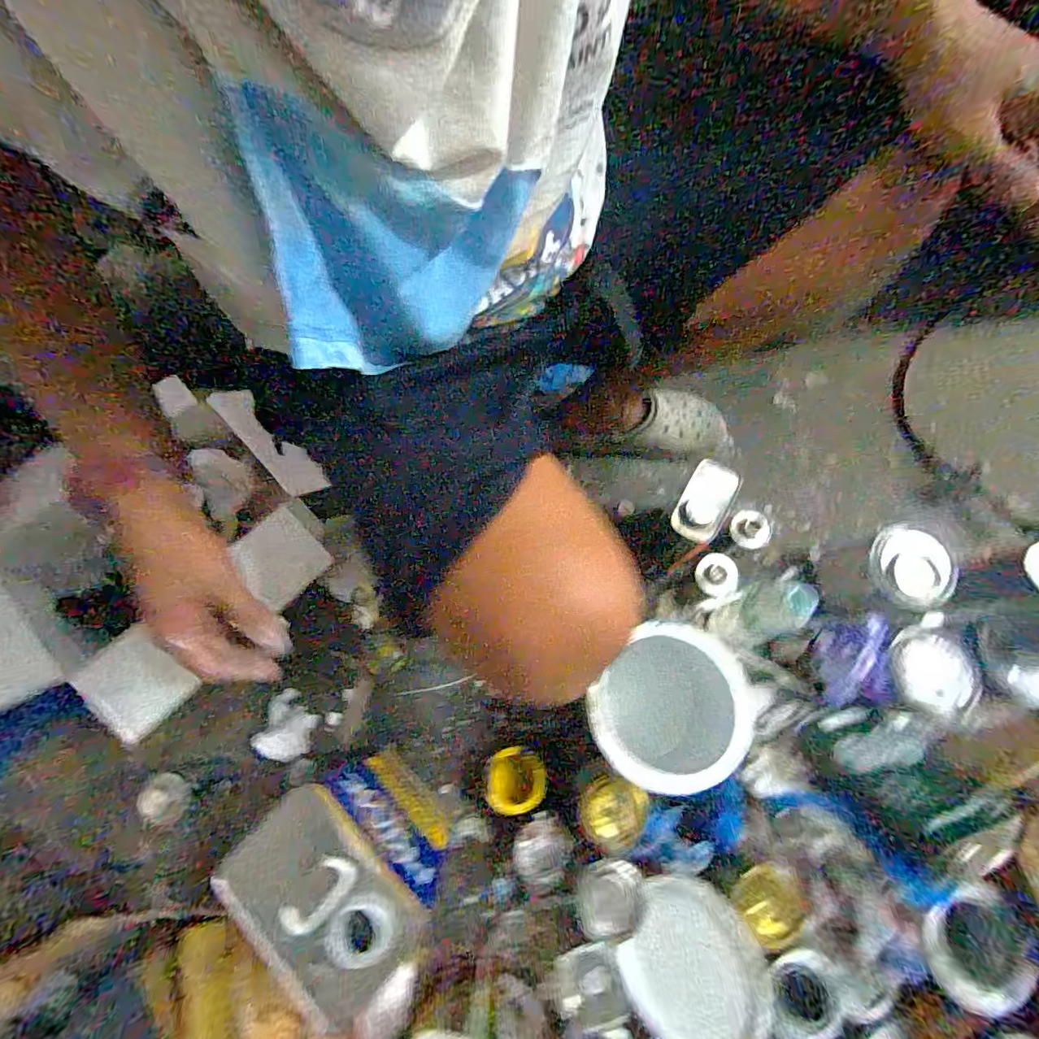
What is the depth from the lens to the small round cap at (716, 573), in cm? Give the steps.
Edge pixels: (716, 552), (716, 599)
True size across the view ≈ 6.3 cm
Apparent size = 599 − 552 = 47 px
Focal length ≈ 460 px
Distance = focal length × true size ÷ apparent size = 460 × 6.3 ÷ 47 = 61.7 cm
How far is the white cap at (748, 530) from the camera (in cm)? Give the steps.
Edge pixels: (729, 530), (772, 530)
True size across the view ≈ 6.0 cm
Apparent size = 772 − 729 = 43 px
Distance = focal length × true size ÷ apparent size = 460 × 6.0 ÷ 43 = 64.2 cm
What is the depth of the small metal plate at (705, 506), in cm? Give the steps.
Edge pixels: (723, 465), (686, 539)
True size across the view ≈ 10.3 cm
Apparent size = √((723 − 686)² + (539 − 465)²) = 83 px
Distance = focal length × true size ÷ apparent size = 460 × 10.3 ÷ 83 = 57.1 cm
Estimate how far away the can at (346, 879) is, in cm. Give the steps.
Edge pixels: (374, 755), (372, 1038)
True size across the view ≈ 31.2 cm
Apparent size = √((374 − 372)² + (1038 − 755)²) = 283 px
Distance = focal length × true size ÷ apparent size = 460 × 31.2 ÷ 283 = 50.7 cm
